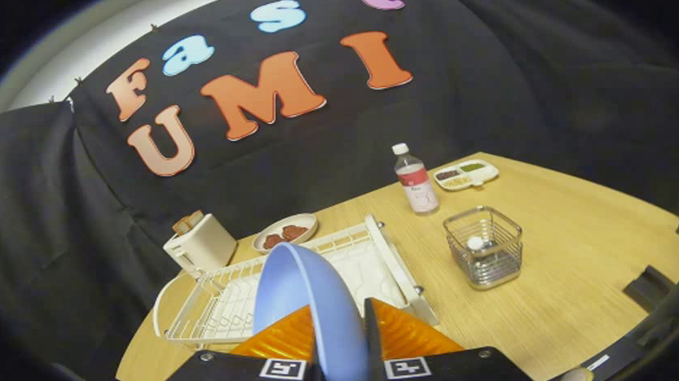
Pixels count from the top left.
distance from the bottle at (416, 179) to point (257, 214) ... 58.7 cm
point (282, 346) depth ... 8.8 cm
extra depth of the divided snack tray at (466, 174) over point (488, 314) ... 37.6 cm
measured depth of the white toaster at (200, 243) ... 62.2 cm
